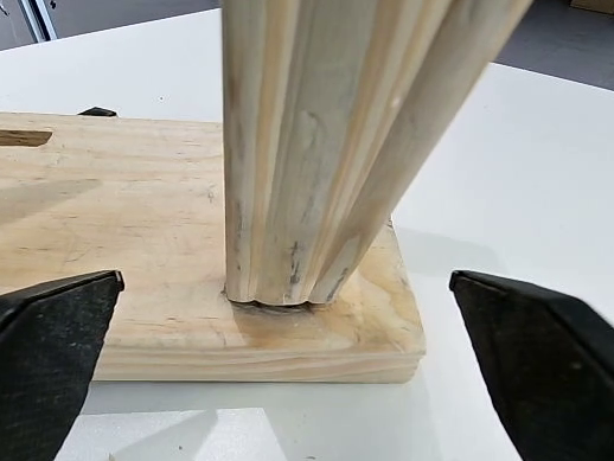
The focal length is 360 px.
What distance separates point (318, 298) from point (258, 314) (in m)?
0.02

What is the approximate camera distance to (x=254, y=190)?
85 mm

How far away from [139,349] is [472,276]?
0.340 feet

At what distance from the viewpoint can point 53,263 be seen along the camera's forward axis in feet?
0.42

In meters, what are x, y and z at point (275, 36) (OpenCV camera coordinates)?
(-0.005, -0.031, 0.061)

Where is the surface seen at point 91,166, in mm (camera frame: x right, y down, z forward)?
(-104, -31, 173)

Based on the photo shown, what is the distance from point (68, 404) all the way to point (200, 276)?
68 millimetres

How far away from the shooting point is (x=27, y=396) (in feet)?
0.20

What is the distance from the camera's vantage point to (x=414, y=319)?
0.424 feet

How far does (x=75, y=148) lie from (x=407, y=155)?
0.17 metres

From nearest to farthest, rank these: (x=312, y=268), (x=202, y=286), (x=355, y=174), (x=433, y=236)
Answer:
(x=355, y=174) → (x=312, y=268) → (x=202, y=286) → (x=433, y=236)

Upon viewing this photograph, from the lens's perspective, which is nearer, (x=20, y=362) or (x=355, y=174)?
(x=20, y=362)

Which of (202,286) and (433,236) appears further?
(433,236)

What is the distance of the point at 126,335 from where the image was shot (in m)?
0.12

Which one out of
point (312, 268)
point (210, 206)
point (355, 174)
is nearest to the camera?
point (355, 174)

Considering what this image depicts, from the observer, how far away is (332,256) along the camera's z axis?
10.4cm

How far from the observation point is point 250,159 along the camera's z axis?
79 mm

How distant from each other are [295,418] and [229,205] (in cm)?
8.1

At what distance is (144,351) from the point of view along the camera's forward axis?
0.379 feet

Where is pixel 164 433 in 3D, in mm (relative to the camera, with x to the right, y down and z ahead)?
(-49, 70, 117)

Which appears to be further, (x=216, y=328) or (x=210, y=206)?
(x=210, y=206)

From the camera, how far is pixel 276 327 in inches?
4.83

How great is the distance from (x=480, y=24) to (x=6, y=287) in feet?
0.50
